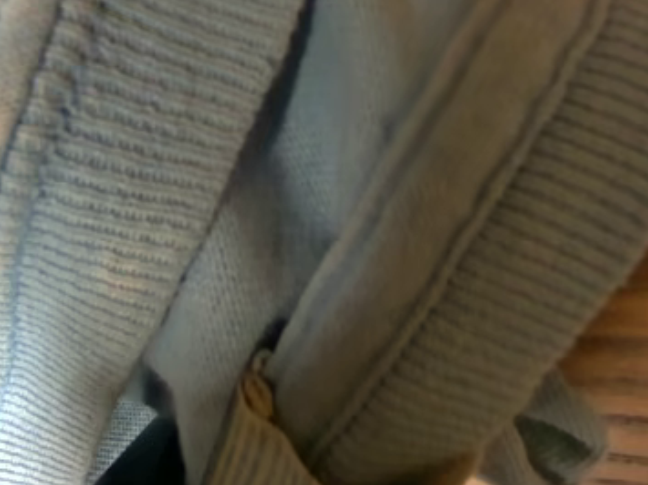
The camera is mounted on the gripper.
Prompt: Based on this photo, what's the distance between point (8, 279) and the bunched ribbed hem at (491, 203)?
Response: 62 millimeters

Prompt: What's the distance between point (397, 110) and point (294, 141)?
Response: 13 millimeters

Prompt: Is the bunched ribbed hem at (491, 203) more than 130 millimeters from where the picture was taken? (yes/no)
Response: no

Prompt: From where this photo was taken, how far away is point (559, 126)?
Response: 62 millimeters

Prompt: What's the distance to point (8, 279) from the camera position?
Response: 76 millimeters

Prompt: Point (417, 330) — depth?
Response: 67 millimeters

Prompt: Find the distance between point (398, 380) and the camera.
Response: 69 millimeters

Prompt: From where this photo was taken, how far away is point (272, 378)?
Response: 73 millimeters

